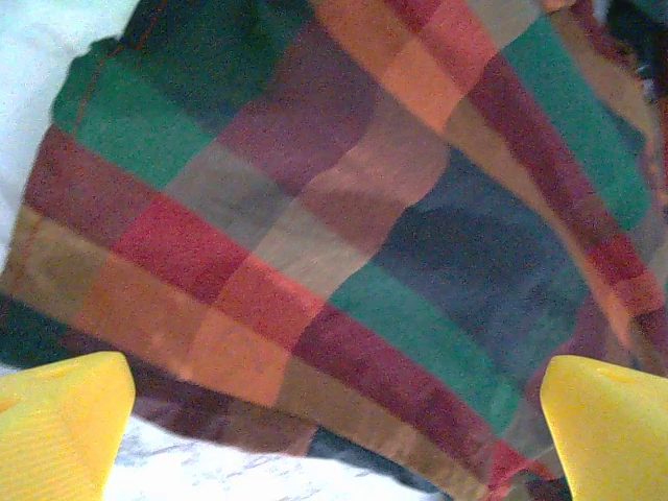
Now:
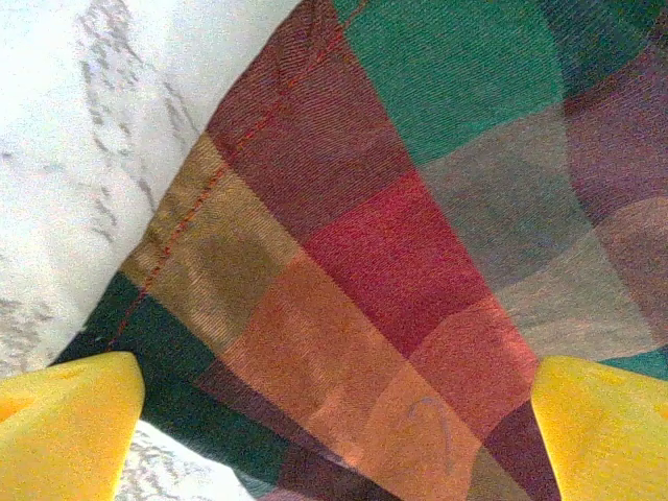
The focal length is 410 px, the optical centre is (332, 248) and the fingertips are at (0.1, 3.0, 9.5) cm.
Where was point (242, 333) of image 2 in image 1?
[85, 308]
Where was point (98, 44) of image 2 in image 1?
out of view
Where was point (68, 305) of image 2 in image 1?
out of view
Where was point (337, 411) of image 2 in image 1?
[165, 346]
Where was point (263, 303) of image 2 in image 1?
[93, 288]
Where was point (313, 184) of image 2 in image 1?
[101, 215]
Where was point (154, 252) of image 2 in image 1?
[13, 272]
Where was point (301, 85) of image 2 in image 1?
[66, 169]
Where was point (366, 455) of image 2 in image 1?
[195, 371]
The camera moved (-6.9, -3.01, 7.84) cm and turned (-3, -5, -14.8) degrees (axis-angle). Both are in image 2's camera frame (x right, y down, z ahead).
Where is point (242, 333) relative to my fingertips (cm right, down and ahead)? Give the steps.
Same point in image 1: (85, 308)
Lens distortion: small
Without the rotation = (85, 308) rotated by (3, 5, 14.8) degrees = (128, 227)
Parallax in x = 128 - 242 = -114 px
Pixels from centre = 128 - 332 = -204 px
Depth = (focal length × move right - pixels from centre × move ahead) / parallax = (410 × (-6.9) - (-204) × 7.84) / (-114) = (-2829 - (-1599.36)) / (-114) = -1229.64 / (-114) = 10.8 cm
Right of the camera = (x - centre x) × depth / focal length = (242 - 332) × 10.8 / 410 = -2.4 cm
Down from the camera = (y - centre y) × depth / focal length = (333 - 248) × 10.8 / 410 = 2.2 cm
From the fingertips = (right, down, depth) - fingertips = (-2.4, 2.2, 10.8) - (0.1, 3.0, 9.5) = (-2.5, -0.8, 1.3) cm
Between the fingers? maybe
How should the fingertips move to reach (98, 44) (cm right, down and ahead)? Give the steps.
Same point in image 1: out of view, so can't triangulate
Estimated depth ≈ 8.2 cm
Right of the camera = (x - centre x) × depth / focal length = (98 - 332) × 8.2 / 410 = -4.7 cm
Down from the camera = (y - centre y) × depth / focal length = (44 - 248) × 8.2 / 410 = -4.1 cm
From the fingertips = (right, down, depth) - fingertips = (-4.7, -4.1, 8.2) - (0.1, 3.0, 9.5) = (-4.8, -7.1, -1.3) cm
Between the fingers? no
